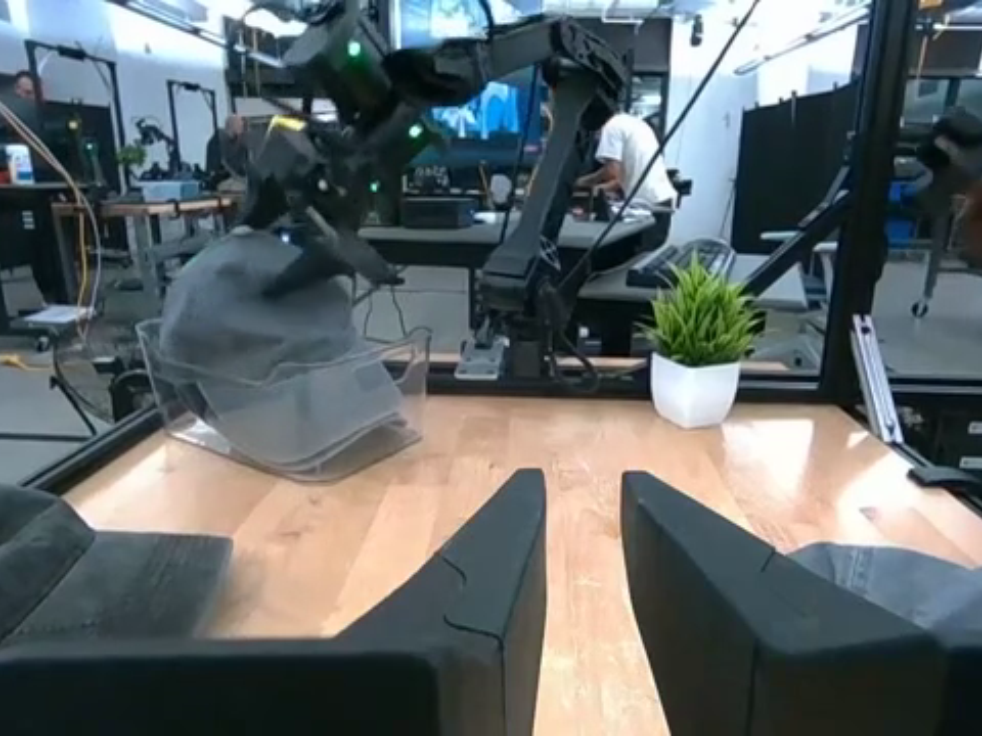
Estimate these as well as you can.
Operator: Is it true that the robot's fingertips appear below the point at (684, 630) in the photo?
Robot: no
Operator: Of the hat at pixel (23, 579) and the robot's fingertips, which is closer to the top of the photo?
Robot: the robot's fingertips
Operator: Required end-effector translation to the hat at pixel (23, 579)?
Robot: 26.6cm left, then 16.2cm down, then 18.7cm forward
